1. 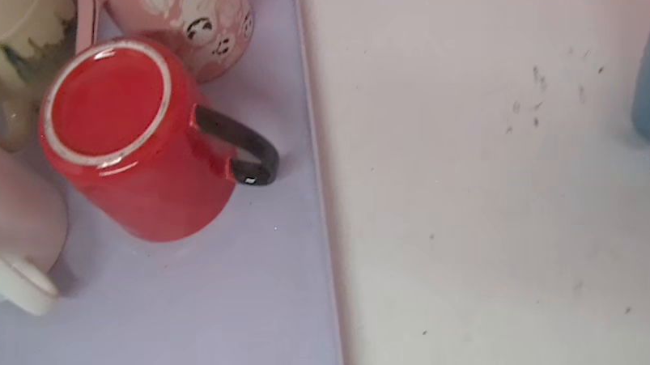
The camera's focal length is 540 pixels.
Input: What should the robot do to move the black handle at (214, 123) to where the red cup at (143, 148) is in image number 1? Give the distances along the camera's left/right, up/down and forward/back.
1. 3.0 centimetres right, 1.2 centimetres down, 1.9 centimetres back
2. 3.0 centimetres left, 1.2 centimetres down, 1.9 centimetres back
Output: 2
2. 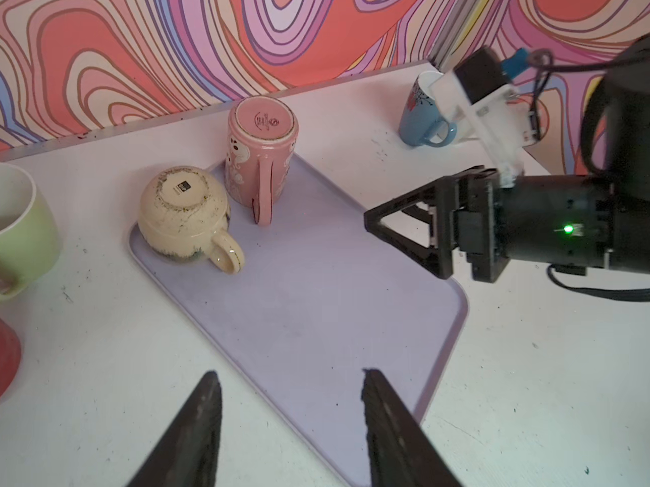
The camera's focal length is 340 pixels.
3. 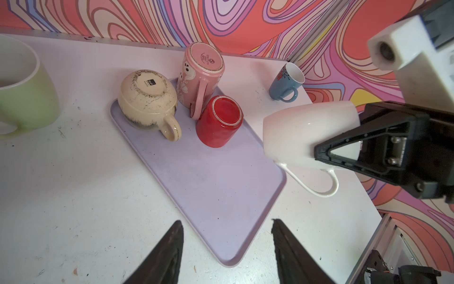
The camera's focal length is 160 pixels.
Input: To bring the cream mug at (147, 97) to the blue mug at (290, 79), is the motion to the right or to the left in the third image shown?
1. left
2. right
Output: 2
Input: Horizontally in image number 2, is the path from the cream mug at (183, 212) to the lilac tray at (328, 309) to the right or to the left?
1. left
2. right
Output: 2
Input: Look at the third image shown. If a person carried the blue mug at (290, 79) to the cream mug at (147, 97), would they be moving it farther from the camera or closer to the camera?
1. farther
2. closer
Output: 2
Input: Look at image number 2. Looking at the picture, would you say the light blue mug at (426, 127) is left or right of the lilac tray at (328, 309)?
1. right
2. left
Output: 1
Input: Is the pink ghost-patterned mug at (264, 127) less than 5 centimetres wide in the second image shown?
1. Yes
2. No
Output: 2
